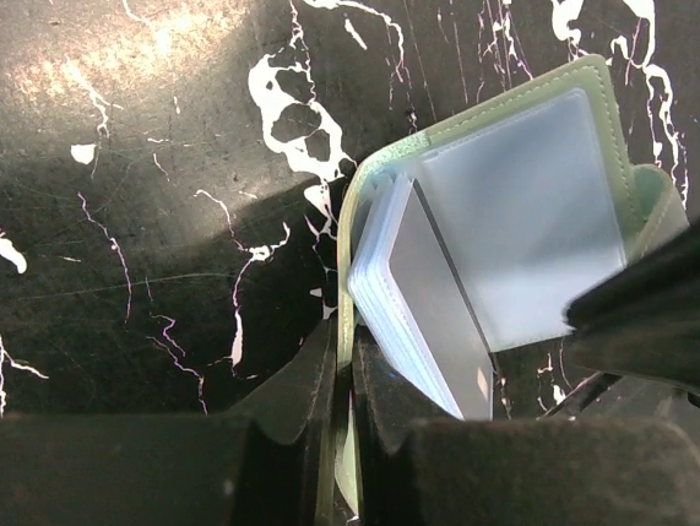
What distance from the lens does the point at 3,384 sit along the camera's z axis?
0.432ft

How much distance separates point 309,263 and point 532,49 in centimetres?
12.5

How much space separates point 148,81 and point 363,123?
0.069 m

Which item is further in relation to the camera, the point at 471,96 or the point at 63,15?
the point at 471,96

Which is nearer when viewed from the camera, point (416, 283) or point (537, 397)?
point (416, 283)

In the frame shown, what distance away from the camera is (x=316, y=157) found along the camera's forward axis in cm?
16.1

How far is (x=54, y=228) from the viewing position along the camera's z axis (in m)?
0.130

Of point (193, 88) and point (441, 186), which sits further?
point (441, 186)

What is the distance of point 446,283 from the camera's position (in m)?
0.168

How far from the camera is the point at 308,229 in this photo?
0.541 ft

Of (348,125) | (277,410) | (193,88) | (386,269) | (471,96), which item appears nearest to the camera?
(277,410)

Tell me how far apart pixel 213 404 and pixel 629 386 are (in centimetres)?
25.0

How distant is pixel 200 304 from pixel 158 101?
62 mm

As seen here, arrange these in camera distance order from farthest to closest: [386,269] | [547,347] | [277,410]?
[547,347]
[386,269]
[277,410]

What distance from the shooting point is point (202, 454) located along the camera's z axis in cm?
4.0

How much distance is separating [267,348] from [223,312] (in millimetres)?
21

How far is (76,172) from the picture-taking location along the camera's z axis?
13.0cm

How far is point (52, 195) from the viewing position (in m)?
0.129

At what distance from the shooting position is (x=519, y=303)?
0.187m

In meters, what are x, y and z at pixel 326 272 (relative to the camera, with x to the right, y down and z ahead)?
(-0.008, 0.004, 0.171)

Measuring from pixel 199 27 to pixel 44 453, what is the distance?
0.134m

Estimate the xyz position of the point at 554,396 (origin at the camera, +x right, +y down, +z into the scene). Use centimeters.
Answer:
(10.7, 7.0, 24.7)

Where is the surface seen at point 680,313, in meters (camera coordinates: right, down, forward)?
(0.079, 0.012, 0.112)
